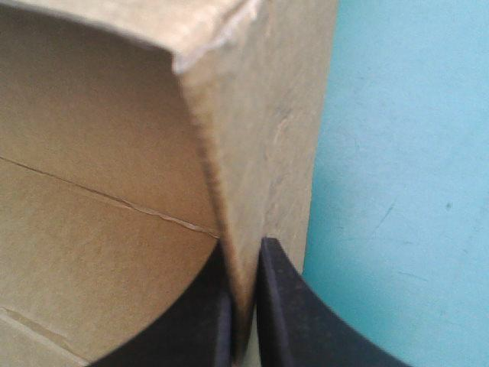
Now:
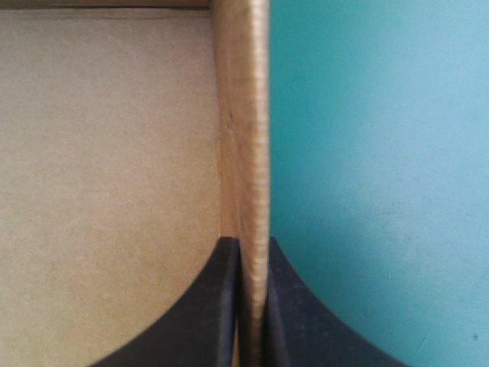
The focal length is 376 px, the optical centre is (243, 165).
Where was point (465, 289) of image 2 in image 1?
[443, 158]
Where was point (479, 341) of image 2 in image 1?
[454, 214]
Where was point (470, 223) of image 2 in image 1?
[455, 88]
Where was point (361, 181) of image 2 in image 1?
[336, 43]
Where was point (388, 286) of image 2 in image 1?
[355, 157]
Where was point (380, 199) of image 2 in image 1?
[356, 63]
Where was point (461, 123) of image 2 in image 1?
out of view
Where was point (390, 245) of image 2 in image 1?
[362, 113]
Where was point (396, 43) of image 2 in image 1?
out of view
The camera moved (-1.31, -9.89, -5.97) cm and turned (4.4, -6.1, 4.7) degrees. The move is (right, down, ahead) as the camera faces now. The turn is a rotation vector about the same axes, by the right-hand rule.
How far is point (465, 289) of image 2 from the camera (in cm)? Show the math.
Match in image 1: (443, 158)
Lens distortion: small
Corrected for the turn = (443, 158) rotated by (-4.4, 6.1, -4.7) degrees = (497, 168)
Disparity in y = 168 − 289 = -121 px
Pixels from centre = 168 − 165 = 3 px
Depth = (focal length × move down − pixels from centre × move ahead) ÷ disparity = (376 × (-9.89) − 3 × (-5.97)) ÷ (-121) = (-3718.64 − (-17.91)) ÷ (-121) = -3700.73 ÷ (-121) = 30.6 cm
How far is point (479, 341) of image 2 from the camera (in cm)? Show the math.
Match in image 1: (454, 214)
Lens distortion: small
Corrected for the turn = (454, 214) rotated by (-4.4, 6.1, -4.7) degrees = (518, 228)
Disparity in y = 228 − 341 = -113 px
Pixels from centre = 228 − 165 = 63 px
Depth = (focal length × move down − pixels from centre × move ahead) ÷ disparity = (376 × (-9.89) − 63 × (-5.97)) ÷ (-113) = (-3718.64 − (-376.11)) ÷ (-113) = -3342.53 ÷ (-113) = 29.6 cm
